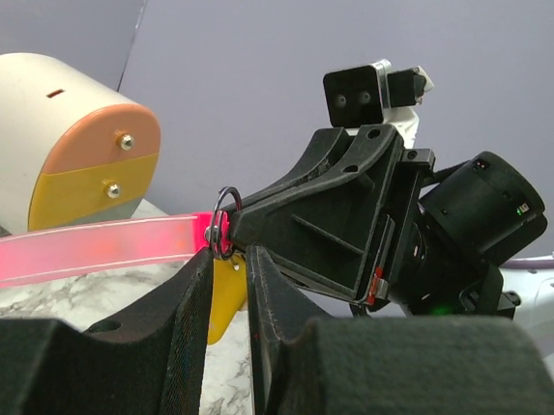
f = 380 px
[request] If the yellow key at (224, 297) were shoved straight away from the long pink key at (95, 250), which way would it slide in the camera's view, right or left?
[reply] Right.
[request] Which image half, right or left, should the arm drop a lid in so it is on the other side from the long pink key at (95, 250)?
[reply] Right.
